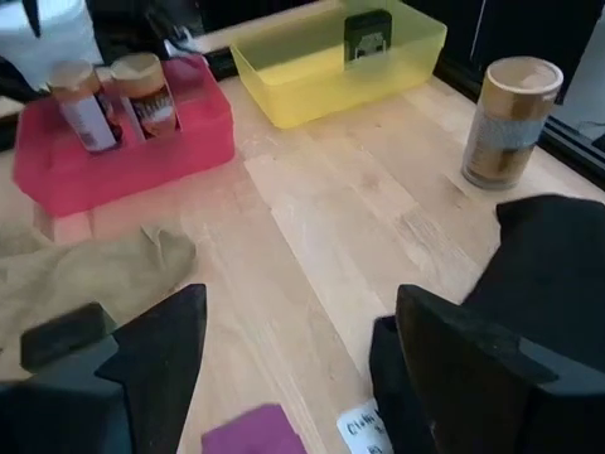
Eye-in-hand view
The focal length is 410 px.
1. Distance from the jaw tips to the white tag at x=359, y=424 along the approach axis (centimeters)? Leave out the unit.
12.5
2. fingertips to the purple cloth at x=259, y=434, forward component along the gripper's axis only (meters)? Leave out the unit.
0.111
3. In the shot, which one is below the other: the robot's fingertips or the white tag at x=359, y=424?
the white tag at x=359, y=424
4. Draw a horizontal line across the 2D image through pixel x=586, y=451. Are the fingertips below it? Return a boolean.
false
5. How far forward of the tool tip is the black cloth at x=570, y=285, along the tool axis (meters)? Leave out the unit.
0.163
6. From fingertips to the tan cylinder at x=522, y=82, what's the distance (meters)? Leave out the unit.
0.351
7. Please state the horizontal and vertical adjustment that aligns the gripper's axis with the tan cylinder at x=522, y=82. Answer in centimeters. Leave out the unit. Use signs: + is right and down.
[21.1, -5.2]
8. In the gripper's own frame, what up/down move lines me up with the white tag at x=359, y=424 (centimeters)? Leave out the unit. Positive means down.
17.4
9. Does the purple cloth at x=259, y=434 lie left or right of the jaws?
left
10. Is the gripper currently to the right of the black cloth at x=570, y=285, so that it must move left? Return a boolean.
false
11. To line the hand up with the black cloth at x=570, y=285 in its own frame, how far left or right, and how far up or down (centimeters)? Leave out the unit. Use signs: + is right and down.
[20.9, 8.4]
